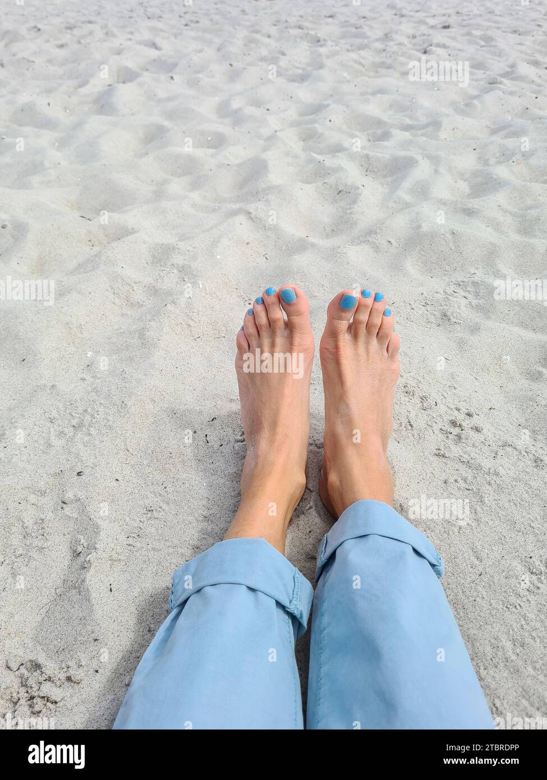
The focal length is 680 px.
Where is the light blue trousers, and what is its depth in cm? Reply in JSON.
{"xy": [351, 638], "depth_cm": 72.1}
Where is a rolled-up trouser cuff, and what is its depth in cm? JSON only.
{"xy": [246, 573], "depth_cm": 75.8}
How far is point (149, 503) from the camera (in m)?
0.969
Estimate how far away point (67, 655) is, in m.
0.809
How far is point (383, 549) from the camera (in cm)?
79.0
